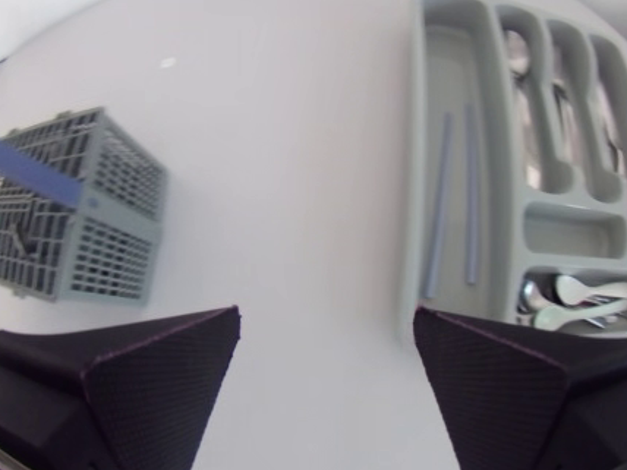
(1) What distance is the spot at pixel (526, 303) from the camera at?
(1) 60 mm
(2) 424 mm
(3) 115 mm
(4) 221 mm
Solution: 4
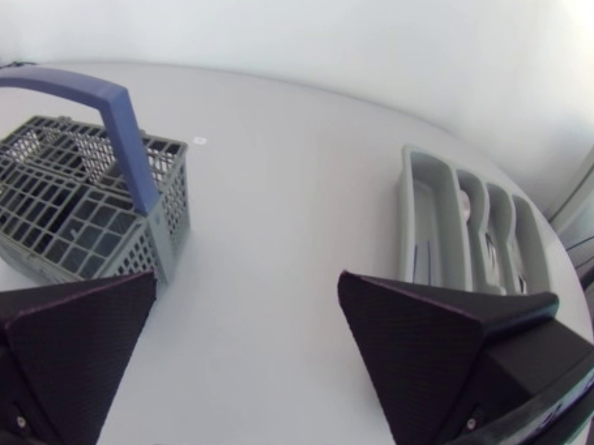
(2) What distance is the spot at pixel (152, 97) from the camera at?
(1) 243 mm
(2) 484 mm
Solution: 2
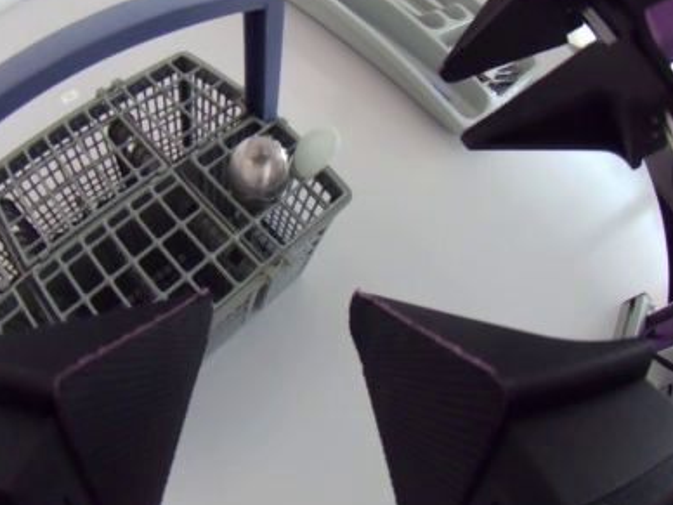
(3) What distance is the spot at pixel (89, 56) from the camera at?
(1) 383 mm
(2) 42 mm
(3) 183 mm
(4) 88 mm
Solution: 4
